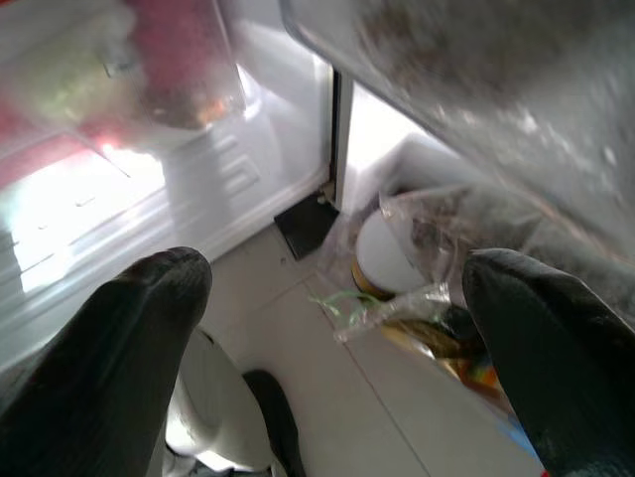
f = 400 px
1. Where along the depth axis is the surface at <545, 296>, counting from the camera (centimetres)? Tell me briefly.
7.2 centimeters or so.
2. how far behind the surface at <165, 229>, depth-wise, is the surface at <286, 231> (centimetres)? Tell me briefly.
Something like 9.5 centimeters.
3. Depth ordering question: the surface at <543, 331> in front of the surface at <226, 26> relative to the camera? Write 1 for yes and 0 for no.
1
4. For this image, determine the depth of the surface at <161, 415>. Use centimetres. Tell me briefly.
Somewhere near 8.0 centimeters.
5. Is it more than 30 centimeters from the camera to the surface at <67, 289>? Write 1 for yes and 0 for no.
1
6. Tell me how far it is between the surface at <67, 289> and the surface at <226, 26>. Use centimetres. Tell me briefly.
approx 34.4 centimeters
7. Estimate the distance that separates the surface at <161, 415> and the surface at <286, 231>. Use centimetres. Tell me briefly.
Looks like 51.4 centimeters.
